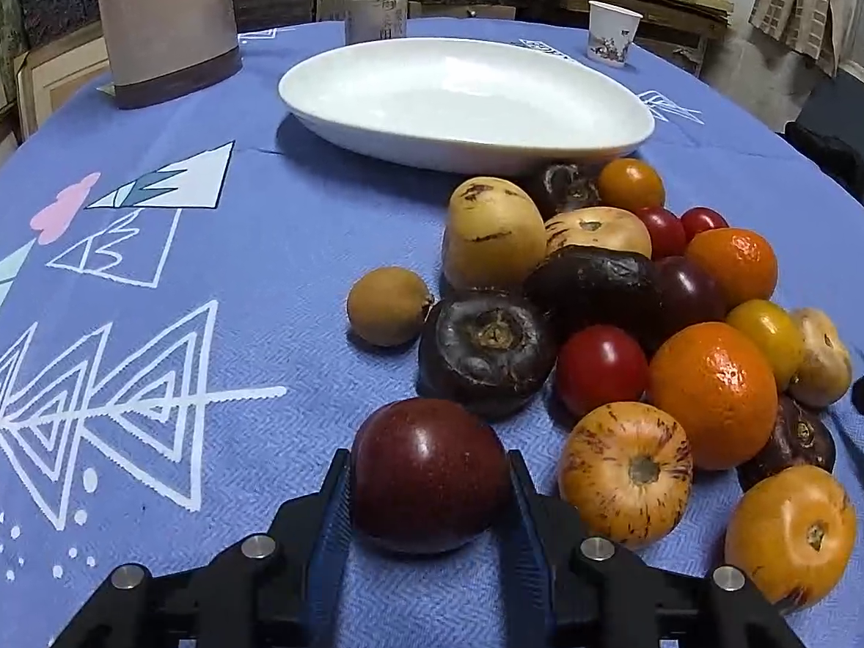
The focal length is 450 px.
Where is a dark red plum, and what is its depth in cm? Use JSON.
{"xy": [428, 473], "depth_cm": 9.3}
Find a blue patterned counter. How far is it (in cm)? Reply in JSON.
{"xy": [149, 260], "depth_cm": 18.7}
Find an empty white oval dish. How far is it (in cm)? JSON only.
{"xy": [465, 103], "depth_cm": 30.6}
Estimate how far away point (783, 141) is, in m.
0.380
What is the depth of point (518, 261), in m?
0.150
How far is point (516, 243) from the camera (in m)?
0.148
